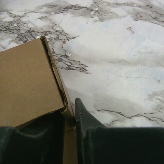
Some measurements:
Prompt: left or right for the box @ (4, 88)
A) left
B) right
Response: A

